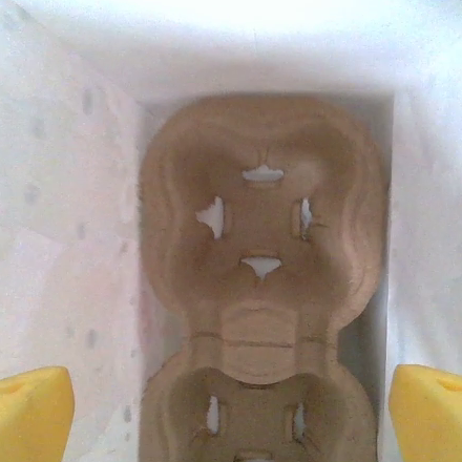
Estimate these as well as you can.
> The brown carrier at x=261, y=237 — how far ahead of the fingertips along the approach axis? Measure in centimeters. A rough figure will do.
Approximately 13 cm.
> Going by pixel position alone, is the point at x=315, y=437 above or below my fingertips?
Below.
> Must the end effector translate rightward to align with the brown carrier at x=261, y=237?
Yes
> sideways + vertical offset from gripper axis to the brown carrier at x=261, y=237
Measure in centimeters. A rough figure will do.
2 cm to the right, then 3 cm down.
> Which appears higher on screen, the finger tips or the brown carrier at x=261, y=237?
The brown carrier at x=261, y=237.
